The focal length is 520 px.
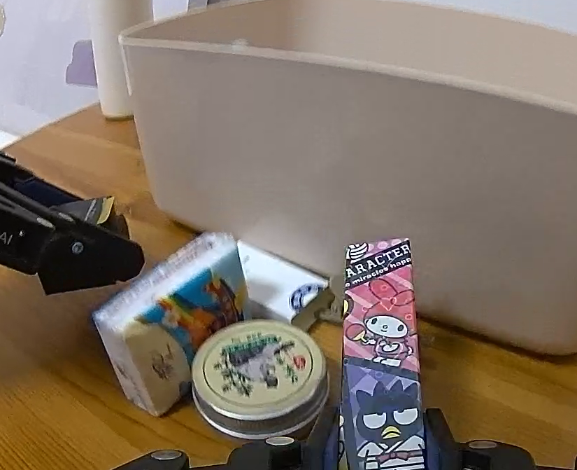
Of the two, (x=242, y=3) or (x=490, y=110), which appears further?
(x=242, y=3)

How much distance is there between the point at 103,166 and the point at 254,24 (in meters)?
0.17

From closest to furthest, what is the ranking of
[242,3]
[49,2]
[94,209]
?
[94,209]
[242,3]
[49,2]

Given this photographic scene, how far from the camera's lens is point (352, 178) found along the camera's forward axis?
0.21 metres

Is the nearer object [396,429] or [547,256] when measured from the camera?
[396,429]

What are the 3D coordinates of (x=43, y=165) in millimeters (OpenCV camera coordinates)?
(-226, -68, 440)

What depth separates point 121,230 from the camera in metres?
0.24

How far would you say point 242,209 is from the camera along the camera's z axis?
0.864 feet

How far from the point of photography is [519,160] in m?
0.17

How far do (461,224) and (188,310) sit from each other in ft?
0.37

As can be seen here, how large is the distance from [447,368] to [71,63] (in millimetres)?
1045

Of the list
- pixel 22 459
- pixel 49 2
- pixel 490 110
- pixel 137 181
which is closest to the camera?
pixel 490 110

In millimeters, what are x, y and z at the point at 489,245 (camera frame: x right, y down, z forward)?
(77, 3, 190)

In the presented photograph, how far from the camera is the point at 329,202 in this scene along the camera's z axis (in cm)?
22.5

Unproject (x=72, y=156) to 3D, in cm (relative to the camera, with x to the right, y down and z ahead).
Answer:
(-20.0, -7.5, 44.9)

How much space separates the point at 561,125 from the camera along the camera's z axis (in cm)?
14.9

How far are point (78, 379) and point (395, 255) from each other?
15.9 cm

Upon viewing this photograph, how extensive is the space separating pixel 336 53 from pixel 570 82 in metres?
0.18

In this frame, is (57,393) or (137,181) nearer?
(57,393)

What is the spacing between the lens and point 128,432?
0.20m

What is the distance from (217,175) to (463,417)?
16.3 cm

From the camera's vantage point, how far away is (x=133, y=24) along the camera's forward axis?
468 mm

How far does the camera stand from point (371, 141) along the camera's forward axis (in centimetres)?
19.5
